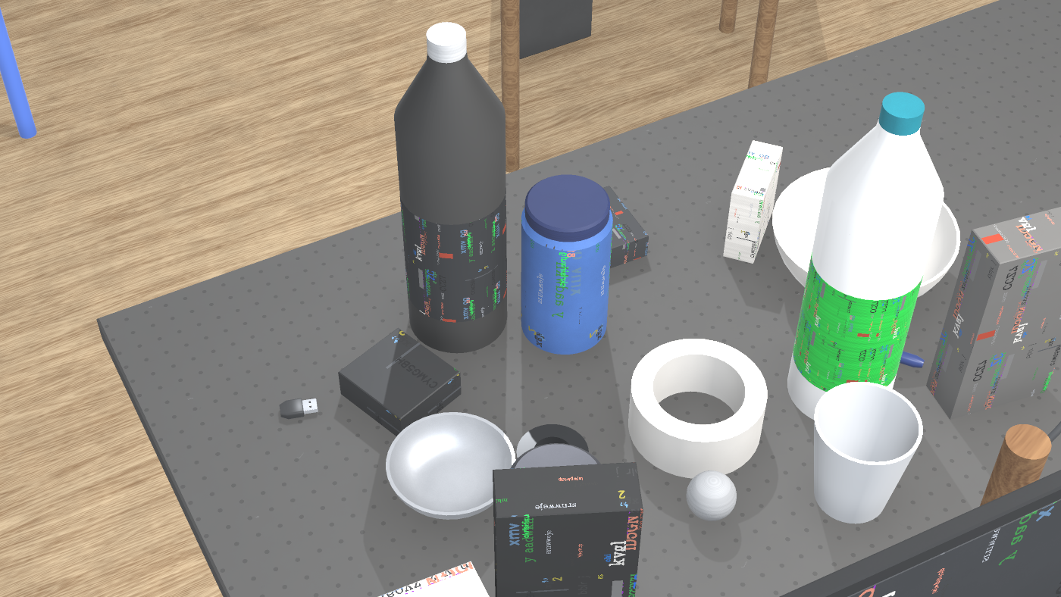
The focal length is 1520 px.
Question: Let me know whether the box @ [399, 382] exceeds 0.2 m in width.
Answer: no

